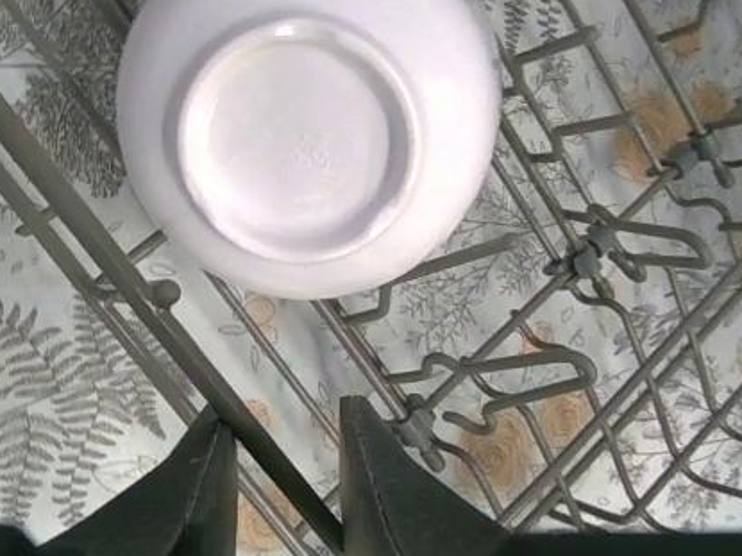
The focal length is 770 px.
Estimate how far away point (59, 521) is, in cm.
27.8
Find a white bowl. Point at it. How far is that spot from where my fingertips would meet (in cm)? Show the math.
Where the fingertips would meet: pixel (296, 403), depth: about 14.9 cm
White bowl: pixel (306, 93), depth: about 18.2 cm
Ahead = object depth - fingertip depth = 18.2 - 14.9 = 3.3 cm
Right of the fingertips: about 0.2 cm
Down from the fingertips: about -6.9 cm
Distance = sqrt(ahead^2 + right^2 + down^2) = sqrt(3.3^2 + 0.2^2 + (-6.9)^2) = 7.7 cm
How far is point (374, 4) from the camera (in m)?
0.179
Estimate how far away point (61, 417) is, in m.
0.277
